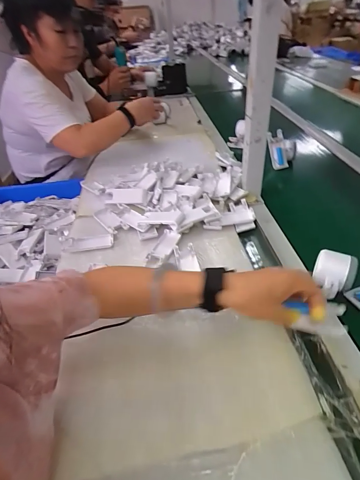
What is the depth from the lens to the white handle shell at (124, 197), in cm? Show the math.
Edges: (107, 193), (147, 193)
Actual size across the view ≈ 9.7 cm
Size in the image = 147 - 107 = 40 px
Focal length ≈ 300 px
Depth = focal length · actual size / size in the image = 300 · 9.7 / 40 = 72.8 cm
